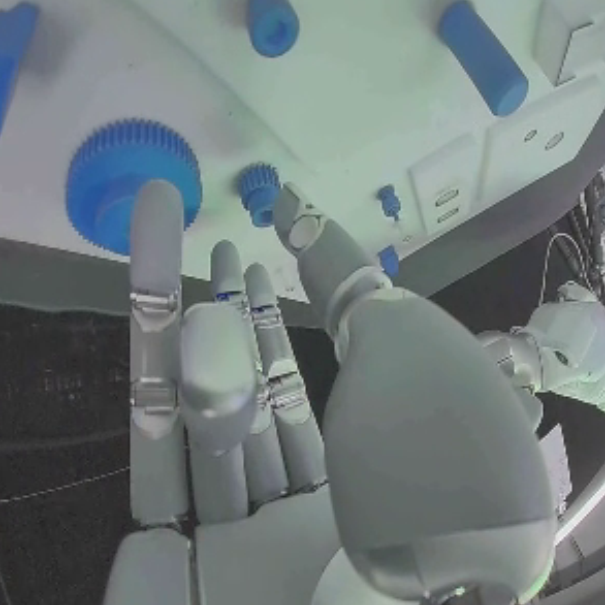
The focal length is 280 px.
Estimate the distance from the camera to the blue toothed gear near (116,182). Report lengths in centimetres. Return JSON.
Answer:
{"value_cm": 9.2}
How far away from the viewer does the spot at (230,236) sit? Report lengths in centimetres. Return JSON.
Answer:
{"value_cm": 18.1}
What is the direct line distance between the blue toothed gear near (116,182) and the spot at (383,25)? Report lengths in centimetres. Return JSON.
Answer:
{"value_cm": 10.7}
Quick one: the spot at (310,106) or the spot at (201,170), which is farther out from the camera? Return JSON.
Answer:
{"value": "spot at (201,170)"}
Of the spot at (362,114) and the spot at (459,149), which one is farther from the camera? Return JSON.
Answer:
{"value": "spot at (459,149)"}
